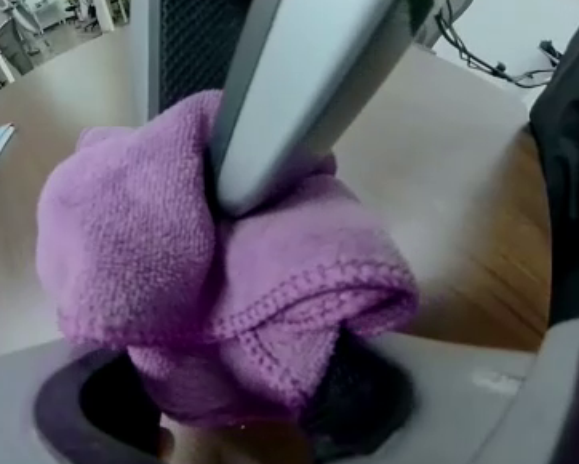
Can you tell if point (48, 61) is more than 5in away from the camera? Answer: Yes.
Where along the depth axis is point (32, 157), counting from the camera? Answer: 5.6in or so.
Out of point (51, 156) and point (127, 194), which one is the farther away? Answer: That would be point (51, 156).
